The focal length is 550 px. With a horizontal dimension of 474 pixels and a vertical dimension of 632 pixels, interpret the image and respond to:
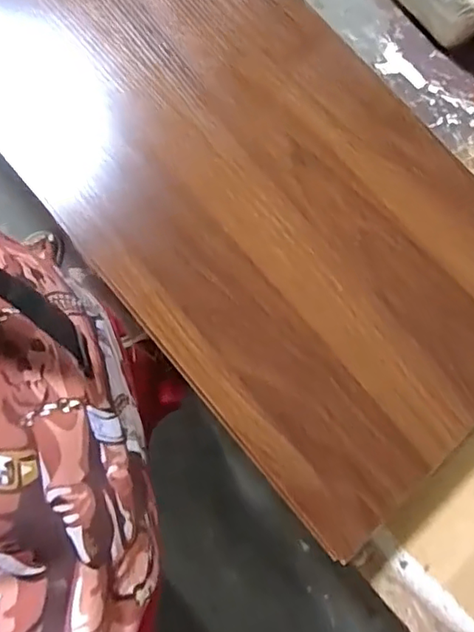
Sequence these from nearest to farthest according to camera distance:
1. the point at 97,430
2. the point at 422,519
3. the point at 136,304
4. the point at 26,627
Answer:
1. the point at 26,627
2. the point at 97,430
3. the point at 136,304
4. the point at 422,519

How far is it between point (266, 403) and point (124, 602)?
0.794ft

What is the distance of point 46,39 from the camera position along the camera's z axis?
0.472 metres

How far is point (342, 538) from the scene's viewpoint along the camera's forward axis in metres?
0.473

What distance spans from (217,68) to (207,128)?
0.221 feet

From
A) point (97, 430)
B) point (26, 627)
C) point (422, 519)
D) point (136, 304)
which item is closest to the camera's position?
point (26, 627)

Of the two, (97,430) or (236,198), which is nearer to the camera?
(97,430)

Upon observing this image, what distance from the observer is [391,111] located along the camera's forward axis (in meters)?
0.501

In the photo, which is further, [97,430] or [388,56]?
[388,56]

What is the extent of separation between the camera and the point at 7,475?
21.2 cm

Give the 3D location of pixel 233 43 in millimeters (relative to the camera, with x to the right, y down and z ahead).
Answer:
(-3, -269, 498)

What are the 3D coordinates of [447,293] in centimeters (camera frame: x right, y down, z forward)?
(19.0, -2.4, 51.0)

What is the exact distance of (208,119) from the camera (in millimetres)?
484

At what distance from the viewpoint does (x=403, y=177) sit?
50.5 centimetres

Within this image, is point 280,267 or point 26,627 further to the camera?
point 280,267

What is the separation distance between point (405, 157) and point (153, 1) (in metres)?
0.287

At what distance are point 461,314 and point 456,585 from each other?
0.877 feet

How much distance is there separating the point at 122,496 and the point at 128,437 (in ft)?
0.114

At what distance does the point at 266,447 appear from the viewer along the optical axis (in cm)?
47.4

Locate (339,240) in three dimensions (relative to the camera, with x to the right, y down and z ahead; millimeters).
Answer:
(93, -71, 497)

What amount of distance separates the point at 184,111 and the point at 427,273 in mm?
269

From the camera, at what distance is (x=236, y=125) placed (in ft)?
1.594

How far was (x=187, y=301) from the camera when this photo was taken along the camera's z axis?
0.473 m
